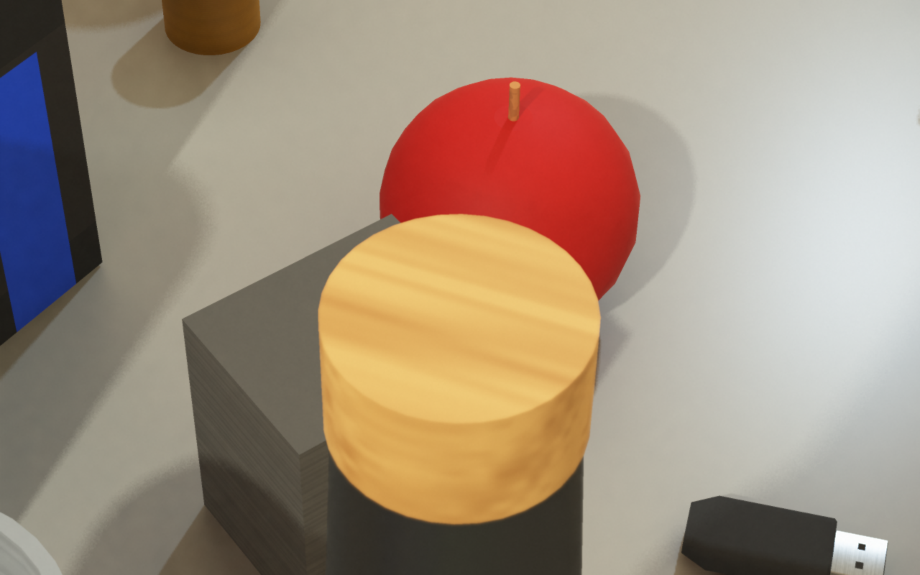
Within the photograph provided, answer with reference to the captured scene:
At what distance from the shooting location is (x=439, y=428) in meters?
0.217

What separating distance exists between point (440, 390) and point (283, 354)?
0.227m

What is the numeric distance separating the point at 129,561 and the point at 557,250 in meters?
0.275

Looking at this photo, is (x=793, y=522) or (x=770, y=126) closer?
(x=793, y=522)

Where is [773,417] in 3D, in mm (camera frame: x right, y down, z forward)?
(76, 31, 517)

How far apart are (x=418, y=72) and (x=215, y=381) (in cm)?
17.7

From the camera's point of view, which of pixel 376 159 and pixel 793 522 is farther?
pixel 376 159

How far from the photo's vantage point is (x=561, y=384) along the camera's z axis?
0.220 m

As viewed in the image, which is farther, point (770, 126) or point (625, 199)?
point (770, 126)

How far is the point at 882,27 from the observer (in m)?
0.618

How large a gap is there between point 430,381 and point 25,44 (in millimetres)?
286

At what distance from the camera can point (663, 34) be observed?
61.4 centimetres

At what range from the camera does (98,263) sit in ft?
1.794

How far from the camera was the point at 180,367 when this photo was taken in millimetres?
525

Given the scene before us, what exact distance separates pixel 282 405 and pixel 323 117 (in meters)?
0.170

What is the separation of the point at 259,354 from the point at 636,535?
105mm

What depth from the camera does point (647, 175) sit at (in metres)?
0.574

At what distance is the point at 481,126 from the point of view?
1.644 ft

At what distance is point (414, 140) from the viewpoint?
509mm

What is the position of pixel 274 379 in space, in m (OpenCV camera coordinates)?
(-0.038, 0.019, 0.439)

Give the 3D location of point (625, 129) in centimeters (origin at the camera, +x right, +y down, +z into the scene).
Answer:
(4.6, -4.4, 58.7)
